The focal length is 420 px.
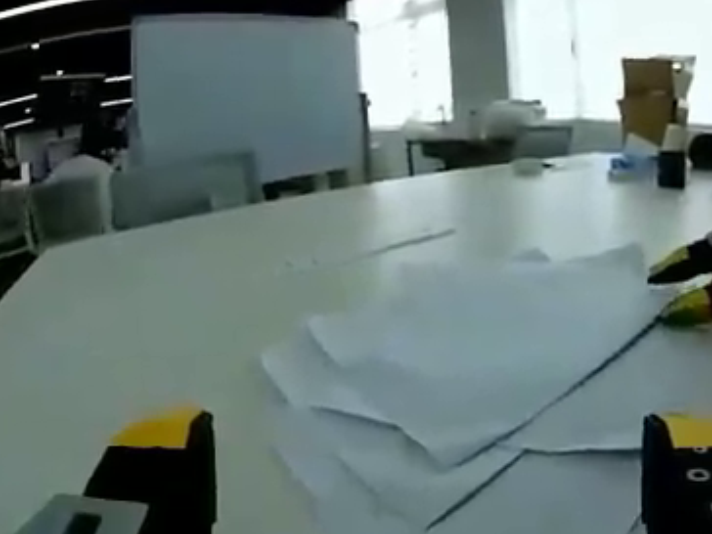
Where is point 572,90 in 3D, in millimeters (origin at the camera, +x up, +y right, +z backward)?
(1174, 1425, -2307)

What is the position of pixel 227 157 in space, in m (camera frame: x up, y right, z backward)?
(0.304, -0.376, -1.119)

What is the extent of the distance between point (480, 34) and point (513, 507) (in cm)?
339.4

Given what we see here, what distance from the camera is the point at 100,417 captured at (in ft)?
0.827

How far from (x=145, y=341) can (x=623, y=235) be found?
635mm

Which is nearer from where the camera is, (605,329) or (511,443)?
(511,443)

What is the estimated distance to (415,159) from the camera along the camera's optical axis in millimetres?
3440

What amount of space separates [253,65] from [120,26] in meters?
4.411

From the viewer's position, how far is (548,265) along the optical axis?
445 mm

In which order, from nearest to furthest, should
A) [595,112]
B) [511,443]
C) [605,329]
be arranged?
1. [511,443]
2. [605,329]
3. [595,112]

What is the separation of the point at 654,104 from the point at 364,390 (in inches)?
64.06

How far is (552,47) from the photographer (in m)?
2.317

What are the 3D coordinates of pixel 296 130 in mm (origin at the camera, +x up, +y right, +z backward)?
(486, -225, -1426)

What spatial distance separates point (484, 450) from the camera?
0.673ft

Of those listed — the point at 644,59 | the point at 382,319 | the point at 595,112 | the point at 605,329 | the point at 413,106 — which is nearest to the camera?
the point at 605,329

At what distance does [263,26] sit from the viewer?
4.039 feet

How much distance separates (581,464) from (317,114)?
1.475m

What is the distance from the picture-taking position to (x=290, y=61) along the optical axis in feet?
4.386

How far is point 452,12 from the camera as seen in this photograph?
294.1cm

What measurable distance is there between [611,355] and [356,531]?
0.720 ft

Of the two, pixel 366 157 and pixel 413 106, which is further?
pixel 413 106

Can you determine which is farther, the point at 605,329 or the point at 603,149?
the point at 603,149

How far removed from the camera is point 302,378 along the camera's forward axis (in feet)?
0.973
